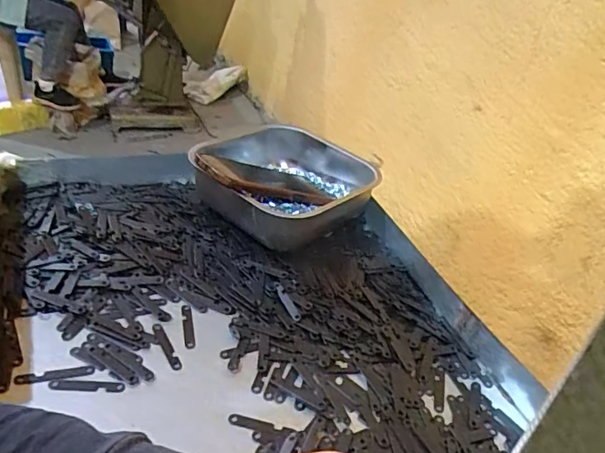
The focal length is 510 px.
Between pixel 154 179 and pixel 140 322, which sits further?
pixel 154 179

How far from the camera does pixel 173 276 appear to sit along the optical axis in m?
0.494

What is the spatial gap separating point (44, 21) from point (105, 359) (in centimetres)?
229.1

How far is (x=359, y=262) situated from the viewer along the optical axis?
1.789 ft

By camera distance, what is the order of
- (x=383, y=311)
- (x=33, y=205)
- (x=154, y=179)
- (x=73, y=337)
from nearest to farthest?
(x=73, y=337) < (x=383, y=311) < (x=33, y=205) < (x=154, y=179)

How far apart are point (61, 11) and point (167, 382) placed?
223.3 cm

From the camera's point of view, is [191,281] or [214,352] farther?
[191,281]

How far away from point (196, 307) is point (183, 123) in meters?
2.282

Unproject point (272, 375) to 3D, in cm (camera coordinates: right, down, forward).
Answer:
(-2.4, 12.2, 41.9)

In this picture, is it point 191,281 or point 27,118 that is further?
point 27,118

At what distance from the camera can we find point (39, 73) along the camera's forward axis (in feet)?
7.891

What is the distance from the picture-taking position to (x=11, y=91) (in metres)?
2.419

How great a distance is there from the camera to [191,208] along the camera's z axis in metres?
0.589

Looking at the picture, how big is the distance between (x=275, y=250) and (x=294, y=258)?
2.2 cm

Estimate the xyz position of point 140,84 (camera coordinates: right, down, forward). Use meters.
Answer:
(-0.796, -0.705, 2.569)

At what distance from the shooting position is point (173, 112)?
260.4 centimetres

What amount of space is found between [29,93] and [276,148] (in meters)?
2.204

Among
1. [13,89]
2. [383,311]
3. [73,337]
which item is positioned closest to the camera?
[73,337]

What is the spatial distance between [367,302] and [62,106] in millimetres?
2333

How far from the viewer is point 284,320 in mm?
469

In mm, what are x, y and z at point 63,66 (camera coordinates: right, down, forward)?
(-1104, -741, 2427)

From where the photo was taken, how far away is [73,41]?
7.543 feet

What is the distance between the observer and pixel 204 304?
0.475 meters
